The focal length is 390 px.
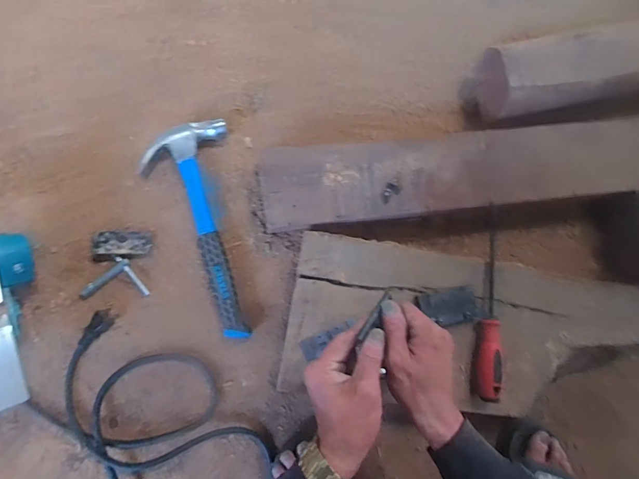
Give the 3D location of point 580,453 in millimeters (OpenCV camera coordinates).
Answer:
(402, 331, 609)

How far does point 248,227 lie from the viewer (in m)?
0.601

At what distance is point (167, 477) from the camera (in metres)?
0.550

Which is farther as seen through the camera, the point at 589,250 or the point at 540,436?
the point at 589,250

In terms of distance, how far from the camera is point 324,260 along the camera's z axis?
0.536 meters

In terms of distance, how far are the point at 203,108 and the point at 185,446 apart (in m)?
0.498

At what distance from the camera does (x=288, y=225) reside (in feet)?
1.792

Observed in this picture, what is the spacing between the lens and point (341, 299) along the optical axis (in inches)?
21.32

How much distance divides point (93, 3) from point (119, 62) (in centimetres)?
10.4

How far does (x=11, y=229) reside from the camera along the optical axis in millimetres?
545

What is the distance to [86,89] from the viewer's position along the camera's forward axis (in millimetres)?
595

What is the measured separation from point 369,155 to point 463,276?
0.215 m

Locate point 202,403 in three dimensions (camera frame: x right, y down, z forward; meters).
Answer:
(-0.166, 0.233, 0.562)

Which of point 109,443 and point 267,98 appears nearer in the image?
point 109,443

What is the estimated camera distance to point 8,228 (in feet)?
1.791

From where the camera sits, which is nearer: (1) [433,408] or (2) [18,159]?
(1) [433,408]

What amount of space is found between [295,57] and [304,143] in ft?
0.469

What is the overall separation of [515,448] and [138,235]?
0.628 meters

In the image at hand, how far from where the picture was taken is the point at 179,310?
1.877 ft

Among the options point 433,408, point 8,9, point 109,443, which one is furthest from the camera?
point 8,9

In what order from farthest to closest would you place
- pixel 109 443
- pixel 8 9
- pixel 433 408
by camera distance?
1. pixel 8 9
2. pixel 109 443
3. pixel 433 408

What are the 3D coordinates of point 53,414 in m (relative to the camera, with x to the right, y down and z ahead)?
(-0.360, 0.237, 0.534)

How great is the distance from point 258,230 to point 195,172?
12.5cm
